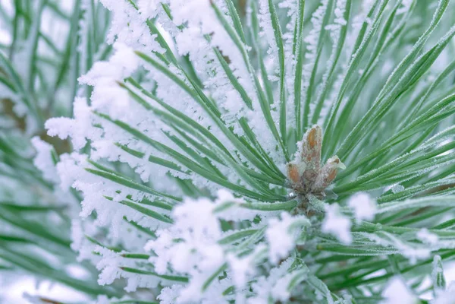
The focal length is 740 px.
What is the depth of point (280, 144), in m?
0.214
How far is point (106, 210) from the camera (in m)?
0.204
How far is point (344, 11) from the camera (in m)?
0.222
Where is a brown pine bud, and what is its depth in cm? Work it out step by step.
Location: (312, 147)
Edges: (311, 168), (314, 125)
Size in the image = √((314 − 311)² + (168 − 125)²) = 43 px
True size ≈ 1.2 cm
Distance = focal length × true size ÷ size in the image = 740 × 1.2 ÷ 43 = 20.7 cm
